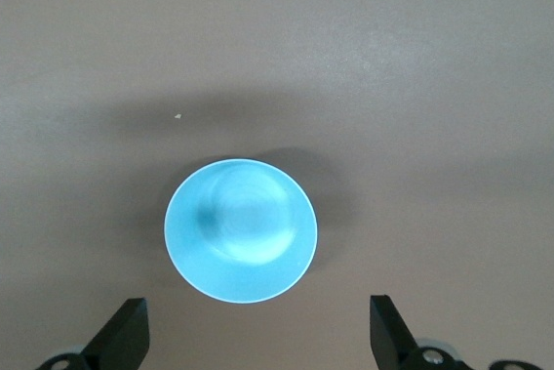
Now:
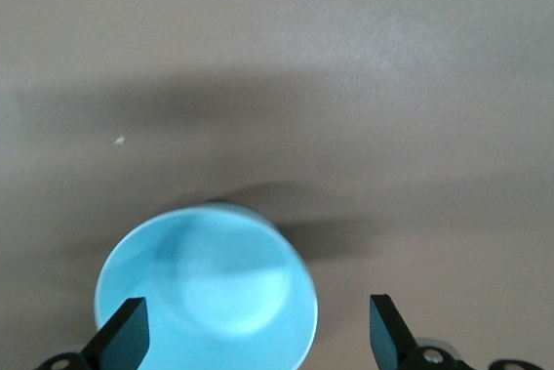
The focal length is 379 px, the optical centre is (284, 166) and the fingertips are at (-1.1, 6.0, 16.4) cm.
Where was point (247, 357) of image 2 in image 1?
[264, 276]
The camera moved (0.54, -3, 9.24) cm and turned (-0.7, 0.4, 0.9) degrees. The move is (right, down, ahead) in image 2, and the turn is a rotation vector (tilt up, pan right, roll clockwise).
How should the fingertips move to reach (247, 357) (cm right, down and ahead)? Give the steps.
Match in image 1: (264, 276)
Lens distortion: small
Corrected for the turn = (264, 276) rotated by (0.7, -0.4, -0.9) degrees = (263, 271)
Disparity in y = 271 - 357 = -86 px
Pixels from centre = 271 - 166 = 105 px
Depth = (focal length * move down - pixels from centre * move ahead) / disparity = (379 * (-3) - 105 * 9.24) / (-86) = (-1137 - 970.2) / (-86) = -2107.2 / (-86) = 24.5 cm
Right of the camera ≈ -2.4 cm
Down from the camera ≈ 12.5 cm
From the fingertips = (right, down, depth) - fingertips = (-2.4, 12.5, 24.5) - (-1.1, 6.0, 16.4) = (-1.3, 6.5, 8.1) cm
Would closing now pinch that exact spot? no
